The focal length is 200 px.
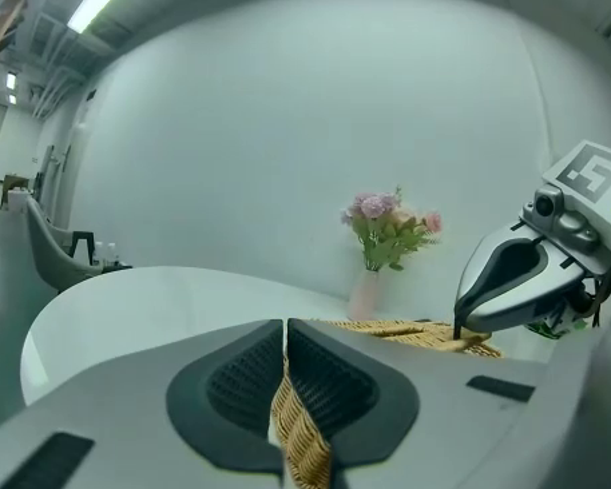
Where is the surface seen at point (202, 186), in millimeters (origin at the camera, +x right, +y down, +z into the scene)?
(-433, -242, 762)

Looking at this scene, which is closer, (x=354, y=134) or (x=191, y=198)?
(x=354, y=134)

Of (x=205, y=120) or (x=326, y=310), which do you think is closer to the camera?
(x=326, y=310)

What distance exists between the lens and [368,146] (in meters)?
0.600

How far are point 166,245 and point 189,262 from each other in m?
0.173

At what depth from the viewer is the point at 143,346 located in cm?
19.8

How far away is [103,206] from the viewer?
1.004m

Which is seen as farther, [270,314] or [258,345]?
[270,314]

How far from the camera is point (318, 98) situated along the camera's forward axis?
631 mm

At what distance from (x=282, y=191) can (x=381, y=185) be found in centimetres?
32.5

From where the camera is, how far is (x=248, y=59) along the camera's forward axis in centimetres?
70.1

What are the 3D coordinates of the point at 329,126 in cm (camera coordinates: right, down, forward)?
(8.9, -40.5, 62.7)

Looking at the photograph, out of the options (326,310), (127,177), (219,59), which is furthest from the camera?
(127,177)

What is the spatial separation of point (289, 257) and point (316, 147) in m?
0.385

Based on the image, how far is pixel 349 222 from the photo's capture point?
18.66 inches

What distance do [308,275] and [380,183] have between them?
37.2 centimetres

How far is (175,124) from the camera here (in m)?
0.810

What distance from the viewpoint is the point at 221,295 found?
0.409 m

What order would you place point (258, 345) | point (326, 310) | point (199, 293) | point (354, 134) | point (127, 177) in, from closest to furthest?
point (258, 345)
point (199, 293)
point (326, 310)
point (354, 134)
point (127, 177)

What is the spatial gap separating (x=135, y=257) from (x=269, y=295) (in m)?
0.929

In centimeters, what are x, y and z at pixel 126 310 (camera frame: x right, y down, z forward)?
(-27.1, 11.0, 23.9)

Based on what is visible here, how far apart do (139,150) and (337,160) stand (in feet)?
3.783

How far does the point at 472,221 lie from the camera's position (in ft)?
1.752
